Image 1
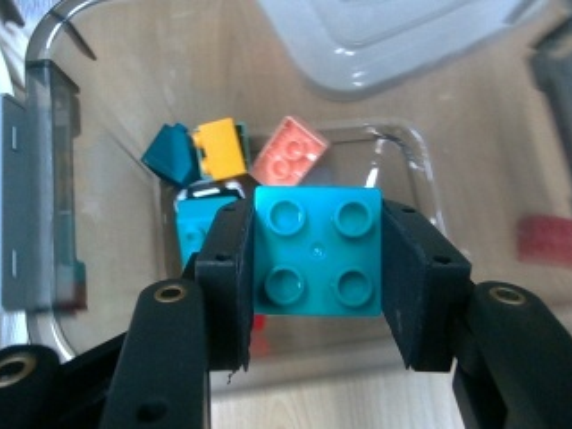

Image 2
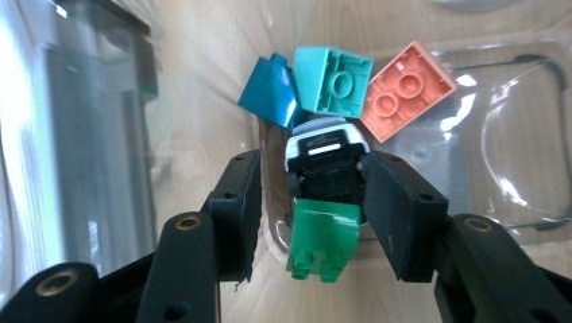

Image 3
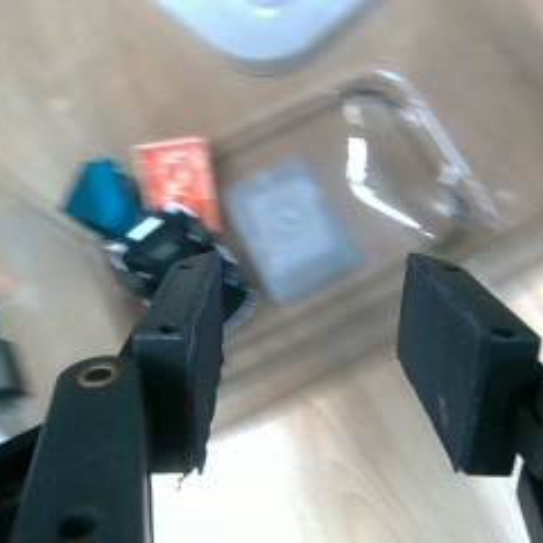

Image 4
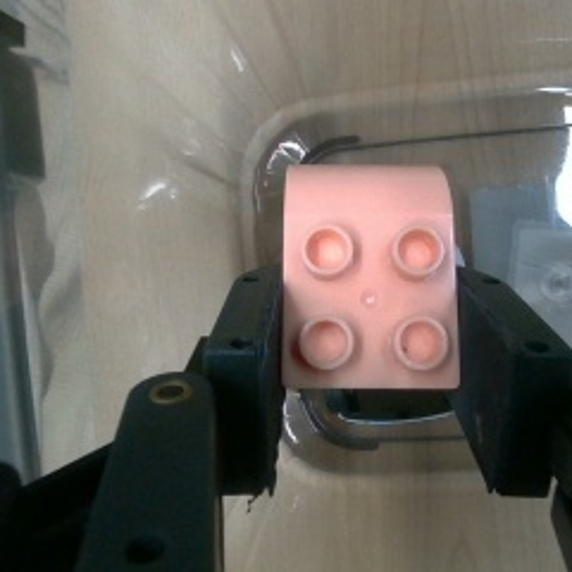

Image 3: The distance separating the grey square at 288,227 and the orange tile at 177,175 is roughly 0.063 meters.
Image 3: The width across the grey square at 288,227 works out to 0.051 meters.
